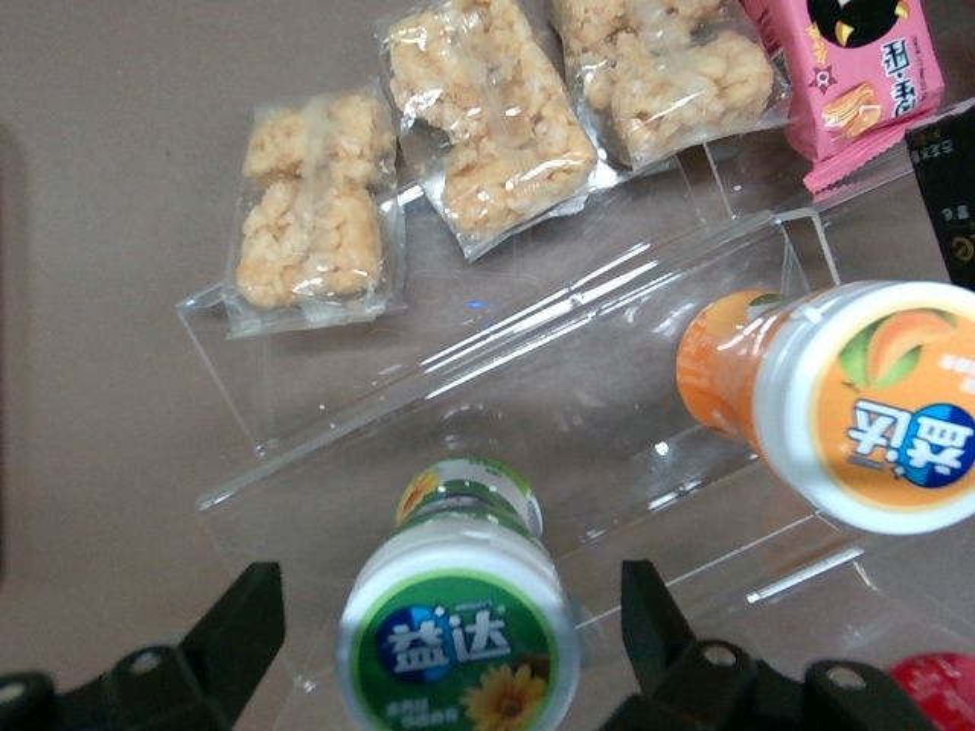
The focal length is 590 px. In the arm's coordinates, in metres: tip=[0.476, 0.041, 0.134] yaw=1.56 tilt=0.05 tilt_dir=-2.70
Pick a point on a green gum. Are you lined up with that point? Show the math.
Green gum: pixel (459, 632)
Spot straight below the gripper: (457, 567)
Gap right in the picture ~ 0.003 m
Gap up in the picture ~ -0.002 m
Picture right, in the arm's axes = (cos(yaw), sin(yaw)) = (cos(1.56), sin(1.56)) = (0.011, 1.000)
Picture up, in the arm's axes = (-sin(yaw), cos(yaw)) = (-1.000, 0.011)
Move = gap right * picture right + gap up * picture up = 0.003 * (0.011, 1.000) + (-0.002) * (-1.000, 0.011) = (0.002, 0.003) m
New position = tip + move = (0.476, 0.041) + (0.002, 0.003) = (0.478, 0.044) m
Distance to move = sqrt(0.002**2 + 0.003**2) = 0.004 m
Lined up (within 0.02 m)? 0.004 < 0.02, so yes
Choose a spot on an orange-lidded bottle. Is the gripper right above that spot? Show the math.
Orange-lidded bottle: pixel (844, 402)
Spot straight below the gripper: (457, 567)
Gap right in the picture ~ 0.085 m
Gap up in the picture ~ 0.046 m
Picture right, in the arm's axes = (cos(yaw), sin(yaw)) = (cos(1.56), sin(1.56)) = (0.011, 1.000)
Picture up, in the arm's axes = (-sin(yaw), cos(yaw)) = (-1.000, 0.011)
Move = gap right * picture right + gap up * picture up = 0.085 * (0.011, 1.000) + 0.046 * (-1.000, 0.011) = (-0.045, 0.086) m
New position = tip + move = (0.476, 0.041) + (-0.045, 0.086) = (0.431, 0.127) m
Distance to move = sqrt((-0.045)**2 + 0.086**2) = 0.097 m
Lined up (within 0.02 m)? 0.097 >= 0.02, so no
